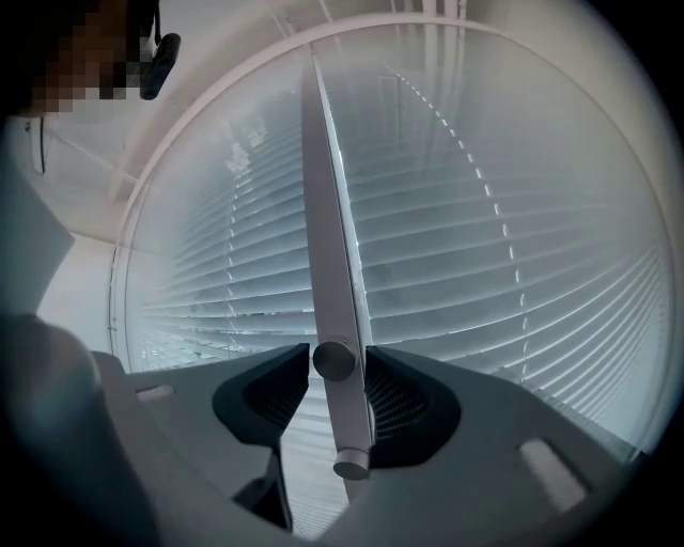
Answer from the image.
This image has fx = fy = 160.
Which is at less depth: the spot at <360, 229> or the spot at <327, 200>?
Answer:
The spot at <327, 200> is nearer.
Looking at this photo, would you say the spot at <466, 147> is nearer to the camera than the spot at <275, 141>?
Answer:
Yes.
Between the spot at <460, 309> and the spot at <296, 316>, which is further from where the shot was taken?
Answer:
Looks like the spot at <296, 316>.
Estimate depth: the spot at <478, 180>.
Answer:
Close to 0.122 m.
